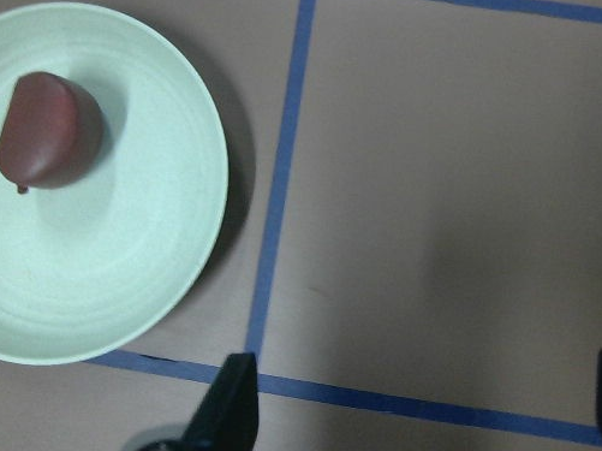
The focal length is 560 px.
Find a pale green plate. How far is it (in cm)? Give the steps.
Pixel: (97, 255)
Endpoints: (109, 10), (109, 349)
Apparent span = 349 − 10 = 339 px
Physical span ≈ 18.8 cm
Depth = focal length × physical span ÷ apparent span = 560 × 18.8 ÷ 339 = 31.1 cm
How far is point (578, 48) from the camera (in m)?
0.33
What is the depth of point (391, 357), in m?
0.32
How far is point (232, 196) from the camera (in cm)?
32.8
